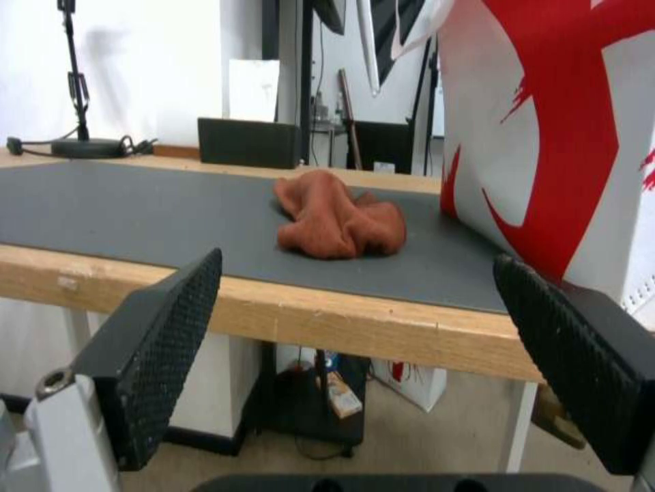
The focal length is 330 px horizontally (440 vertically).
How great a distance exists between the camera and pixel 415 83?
261.7 centimetres

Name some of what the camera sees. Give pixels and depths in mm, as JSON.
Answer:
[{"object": "rust-red towel", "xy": [338, 218], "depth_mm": 306}, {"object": "takeout bag", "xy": [546, 122], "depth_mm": 253}]

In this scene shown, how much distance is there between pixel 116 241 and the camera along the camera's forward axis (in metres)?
0.292

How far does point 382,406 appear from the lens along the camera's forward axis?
139.8cm

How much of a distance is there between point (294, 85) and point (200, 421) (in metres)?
0.973

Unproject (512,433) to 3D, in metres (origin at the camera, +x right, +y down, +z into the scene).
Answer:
(0.572, 0.433, 1.026)

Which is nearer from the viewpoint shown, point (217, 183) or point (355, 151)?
point (217, 183)

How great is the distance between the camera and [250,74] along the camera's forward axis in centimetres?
82.3

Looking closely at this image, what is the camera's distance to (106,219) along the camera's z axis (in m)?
0.347

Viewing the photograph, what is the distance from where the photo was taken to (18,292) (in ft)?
0.811

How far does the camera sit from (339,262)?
0.278 m

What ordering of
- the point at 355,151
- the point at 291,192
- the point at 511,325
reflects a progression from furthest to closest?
1. the point at 355,151
2. the point at 291,192
3. the point at 511,325

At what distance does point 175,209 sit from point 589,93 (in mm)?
406

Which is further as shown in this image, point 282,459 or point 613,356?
point 282,459

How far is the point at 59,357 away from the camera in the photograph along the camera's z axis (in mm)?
1163

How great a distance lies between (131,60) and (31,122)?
0.349 meters

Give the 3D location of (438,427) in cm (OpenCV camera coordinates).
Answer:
(43.7, 53.2, 130.8)

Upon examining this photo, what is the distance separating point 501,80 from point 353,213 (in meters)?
0.155
